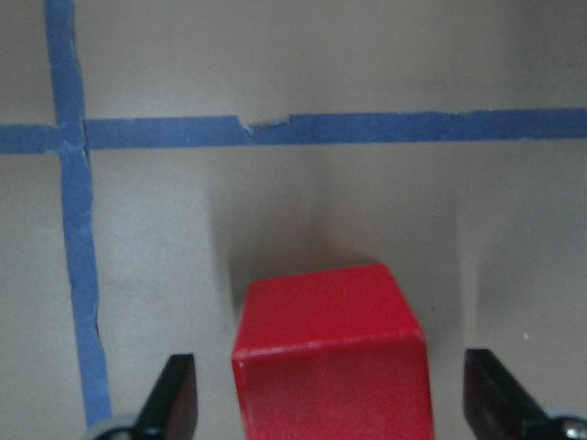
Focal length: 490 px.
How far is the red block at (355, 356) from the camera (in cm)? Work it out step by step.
Actual size ≈ 4.7 cm
Endpoints: (233, 366), (425, 351)
Size in pixels = √((425 - 233)² + (366 - 351)²) = 193 px
Depth = focal length · actual size / size in pixels = 490 · 4.7 / 193 = 11.9 cm
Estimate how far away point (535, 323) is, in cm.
17.2
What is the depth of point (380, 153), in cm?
16.0
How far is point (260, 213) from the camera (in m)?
0.16
